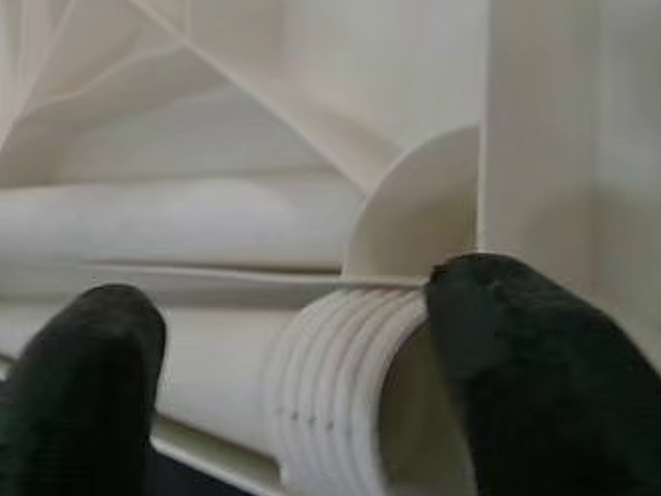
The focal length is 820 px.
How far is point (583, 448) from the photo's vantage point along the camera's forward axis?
68 millimetres

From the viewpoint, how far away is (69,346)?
0.079 meters

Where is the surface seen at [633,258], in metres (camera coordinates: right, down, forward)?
(0.044, 0.001, 0.124)

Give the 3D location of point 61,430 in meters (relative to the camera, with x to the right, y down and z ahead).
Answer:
(-0.023, 0.015, 0.067)

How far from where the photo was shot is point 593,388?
0.071m

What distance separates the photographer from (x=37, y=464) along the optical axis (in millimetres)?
64

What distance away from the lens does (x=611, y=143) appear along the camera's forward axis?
12.6cm

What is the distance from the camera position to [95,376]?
75 mm

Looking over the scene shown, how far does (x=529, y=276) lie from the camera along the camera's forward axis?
90mm

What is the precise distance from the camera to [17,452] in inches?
2.53

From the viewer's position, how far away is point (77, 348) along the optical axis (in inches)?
3.10
